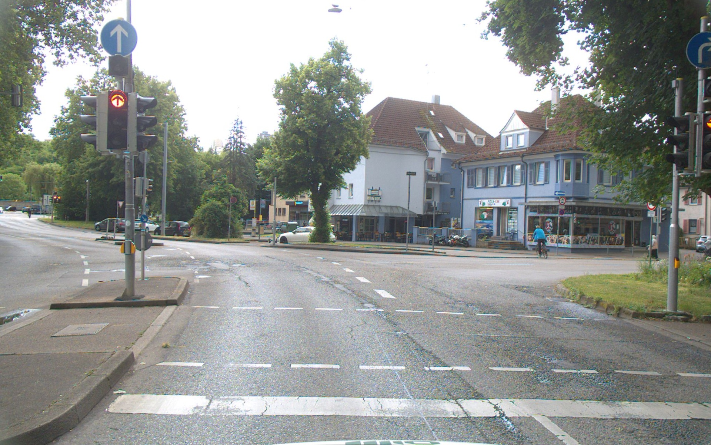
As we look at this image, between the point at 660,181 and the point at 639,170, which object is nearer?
the point at 660,181

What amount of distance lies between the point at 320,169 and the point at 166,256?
14517mm

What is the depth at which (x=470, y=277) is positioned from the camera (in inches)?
708

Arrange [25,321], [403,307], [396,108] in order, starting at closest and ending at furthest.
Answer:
[25,321], [403,307], [396,108]

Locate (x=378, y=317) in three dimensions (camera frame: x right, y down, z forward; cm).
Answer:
(27, 149, 951)

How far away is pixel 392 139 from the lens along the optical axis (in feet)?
192

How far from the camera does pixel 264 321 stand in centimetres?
889

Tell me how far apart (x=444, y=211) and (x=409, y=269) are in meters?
39.7

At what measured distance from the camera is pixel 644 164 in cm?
1695

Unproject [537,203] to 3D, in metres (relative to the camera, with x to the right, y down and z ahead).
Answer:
(13.36, -1.14, 45.44)

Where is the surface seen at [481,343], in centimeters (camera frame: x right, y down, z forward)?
(157, 155, 779)

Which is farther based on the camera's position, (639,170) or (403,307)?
(639,170)

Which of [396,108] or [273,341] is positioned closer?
[273,341]

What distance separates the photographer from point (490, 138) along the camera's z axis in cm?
6569

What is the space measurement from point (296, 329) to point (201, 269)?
422 inches

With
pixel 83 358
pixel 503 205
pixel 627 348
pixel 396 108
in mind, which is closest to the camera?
pixel 83 358

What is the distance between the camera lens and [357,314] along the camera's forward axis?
9710mm

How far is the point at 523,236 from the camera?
157 feet

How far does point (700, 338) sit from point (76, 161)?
244 ft

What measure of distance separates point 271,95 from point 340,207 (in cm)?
2587

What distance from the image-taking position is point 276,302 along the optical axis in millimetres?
10957

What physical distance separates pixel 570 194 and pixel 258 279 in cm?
3347

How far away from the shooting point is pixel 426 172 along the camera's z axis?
58.6 meters
